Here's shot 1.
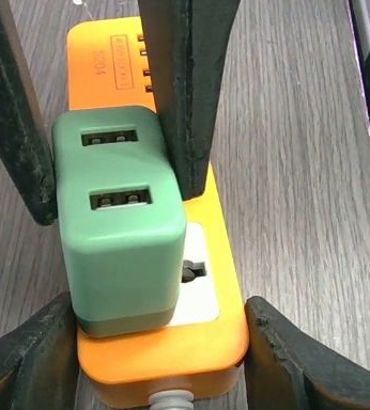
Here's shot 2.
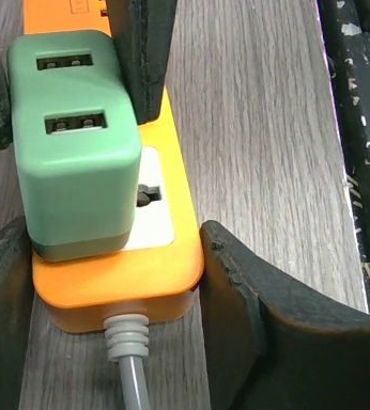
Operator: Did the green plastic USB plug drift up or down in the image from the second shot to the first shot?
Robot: Down.
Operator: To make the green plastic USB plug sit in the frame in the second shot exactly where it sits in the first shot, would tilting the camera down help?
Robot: No.
